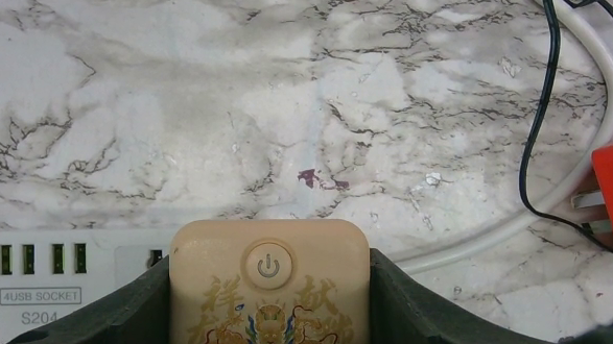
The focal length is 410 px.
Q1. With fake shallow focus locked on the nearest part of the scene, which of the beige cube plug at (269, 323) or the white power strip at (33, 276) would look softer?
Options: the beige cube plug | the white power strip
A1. the white power strip

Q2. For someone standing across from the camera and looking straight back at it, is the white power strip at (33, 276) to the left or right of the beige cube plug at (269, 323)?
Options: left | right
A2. right

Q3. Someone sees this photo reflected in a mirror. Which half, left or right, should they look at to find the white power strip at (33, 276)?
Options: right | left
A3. right

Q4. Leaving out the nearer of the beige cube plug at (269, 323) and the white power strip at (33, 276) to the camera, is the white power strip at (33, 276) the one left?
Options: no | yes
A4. yes

